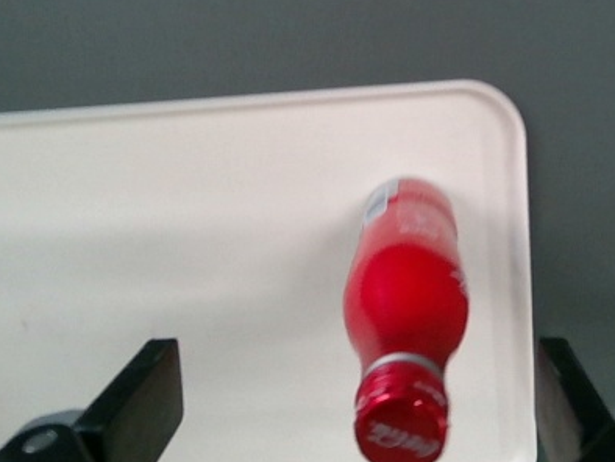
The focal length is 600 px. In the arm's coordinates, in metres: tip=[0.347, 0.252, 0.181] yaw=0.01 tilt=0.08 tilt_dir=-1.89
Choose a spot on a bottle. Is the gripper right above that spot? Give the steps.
Bottle: at (405, 291)
Where the gripper would land: (381, 171)
Gap right in the picture ≈ 0.013 m
Gap up in the picture ≈ -0.011 m
Picture right, in the arm's axes = (cos(yaw), sin(yaw)) = (cos(0.01), sin(0.01)) = (1.000, 0.010)
Picture up, in the arm's axes = (-sin(yaw), cos(yaw)) = (-0.010, 1.000)
Move = gap right × picture right + gap up × picture up = 0.013 × (1.000, 0.010) + (-0.011) × (-0.010, 1.000) = (0.013, -0.011) m
Goal = tip + move = (0.347, 0.252) + (0.013, -0.011) = (0.360, 0.241) m
Length of the move = √(0.013² + (-0.011)²) = 0.017 m
Lined up (within 0.02 m)? 0.017 < 0.02, so yes
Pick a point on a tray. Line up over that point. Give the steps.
Tray: at (55, 239)
Where the gripper would land: (381, 171)
Gap right in the picture ≈ -0.193 m
Gap up in the picture ≈ -0.037 m
Picture right, in the arm's axes = (cos(yaw), sin(yaw)) = (cos(0.01), sin(0.01)) = (1.000, 0.010)
Picture up, in the arm's axes = (-sin(yaw), cos(yaw)) = (-0.010, 1.000)
Move = gap right × picture right + gap up × picture up = -0.193 × (1.000, 0.010) + (-0.037) × (-0.010, 1.000) = (-0.193, -0.039) m
Goal = tip + move = (0.347, 0.252) + (-0.193, -0.039) = (0.154, 0.213) m
Length of the move = √((-0.193)² + (-0.039)²) = 0.197 m
Already lined up (within 0.02 m)? 0.197 ≥ 0.02, so no
